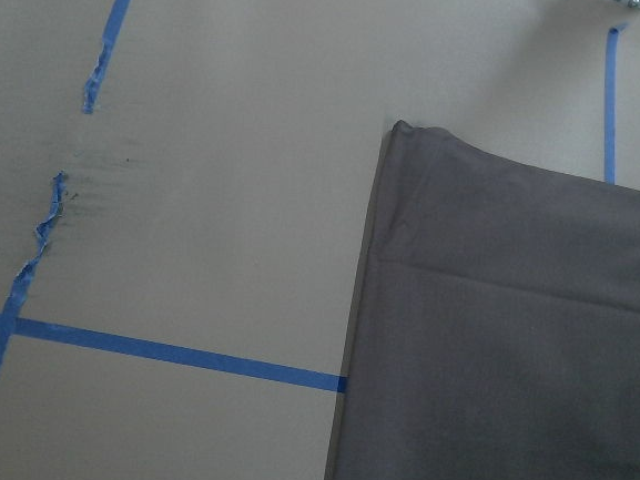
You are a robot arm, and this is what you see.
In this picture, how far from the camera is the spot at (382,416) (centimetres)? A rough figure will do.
33 centimetres.
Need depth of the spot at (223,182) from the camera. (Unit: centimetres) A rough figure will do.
36 centimetres.
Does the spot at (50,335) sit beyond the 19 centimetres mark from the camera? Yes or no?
Yes.
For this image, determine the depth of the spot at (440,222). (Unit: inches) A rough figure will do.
15 inches.
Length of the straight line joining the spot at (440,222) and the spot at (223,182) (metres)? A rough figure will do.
0.16 metres.
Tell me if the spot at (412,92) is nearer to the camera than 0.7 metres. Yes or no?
Yes.
